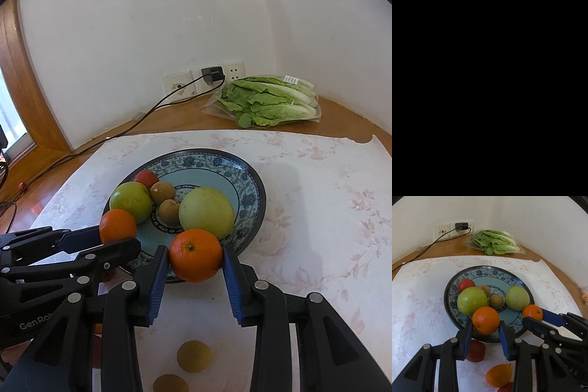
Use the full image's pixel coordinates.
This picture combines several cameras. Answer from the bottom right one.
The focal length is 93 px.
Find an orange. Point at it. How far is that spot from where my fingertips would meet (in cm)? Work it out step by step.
Where the fingertips would meet: pixel (485, 323), depth ≈ 13.1 cm
Orange: pixel (485, 320), depth ≈ 10.3 cm
Ahead = object depth − fingertip depth = 10.3 − 13.1 = -2.8 cm
Right of the fingertips ≈ 0.1 cm
Down from the fingertips ≈ -1.0 cm
Distance = √(ahead² + right² + down²) = √((-2.8)² + 0.1² + (-1.0)²) = 3.0 cm
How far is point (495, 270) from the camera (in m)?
0.22
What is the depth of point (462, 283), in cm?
15.6
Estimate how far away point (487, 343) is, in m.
0.13
